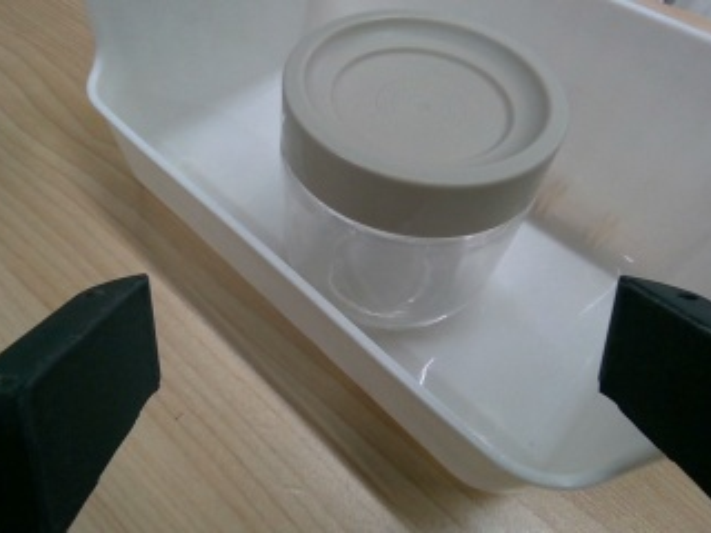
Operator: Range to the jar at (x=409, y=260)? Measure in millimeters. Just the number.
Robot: 144
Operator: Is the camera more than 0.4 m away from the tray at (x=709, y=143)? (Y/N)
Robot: N
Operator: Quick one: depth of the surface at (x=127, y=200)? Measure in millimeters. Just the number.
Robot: 219
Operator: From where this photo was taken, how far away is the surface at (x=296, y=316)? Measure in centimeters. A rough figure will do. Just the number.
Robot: 16
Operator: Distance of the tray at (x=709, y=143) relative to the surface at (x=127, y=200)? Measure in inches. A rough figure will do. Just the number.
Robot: 9
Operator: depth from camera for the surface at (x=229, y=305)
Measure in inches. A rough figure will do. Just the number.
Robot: 8
